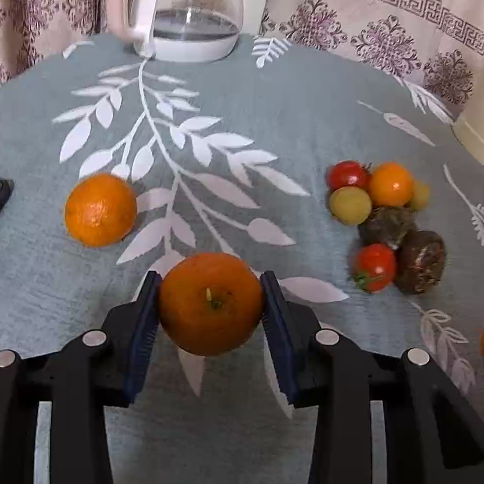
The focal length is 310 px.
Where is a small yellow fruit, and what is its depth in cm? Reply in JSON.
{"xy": [349, 203], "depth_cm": 18.6}
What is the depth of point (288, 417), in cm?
10.9
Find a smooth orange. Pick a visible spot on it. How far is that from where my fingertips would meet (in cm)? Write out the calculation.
Where the fingertips would meet: pixel (207, 284), depth ≈ 13.1 cm
Smooth orange: pixel (210, 299), depth ≈ 9.6 cm
Forward = object depth - fingertip depth = 9.6 - 13.1 = -3.5 cm
Right of the fingertips ≈ 0.1 cm
Down from the fingertips ≈ -0.4 cm
Straight-line distance = sqrt(forward^2 + right^2 + down^2) = sqrt((-3.5)^2 + 0.1^2 + (-0.4)^2) = 3.5 cm
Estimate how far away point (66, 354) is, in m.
0.07
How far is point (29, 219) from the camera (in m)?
0.16
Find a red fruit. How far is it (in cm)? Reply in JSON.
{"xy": [346, 174], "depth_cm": 20.3}
